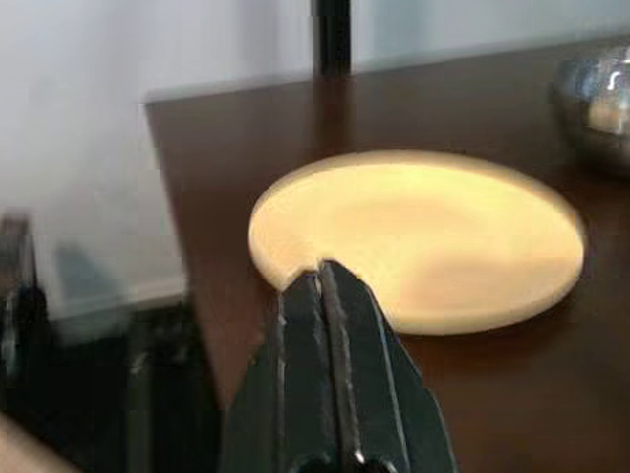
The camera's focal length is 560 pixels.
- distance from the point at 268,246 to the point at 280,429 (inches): 11.8
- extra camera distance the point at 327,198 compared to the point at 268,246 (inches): 2.6
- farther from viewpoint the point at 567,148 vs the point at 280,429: point at 567,148
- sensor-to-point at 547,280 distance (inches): 13.1
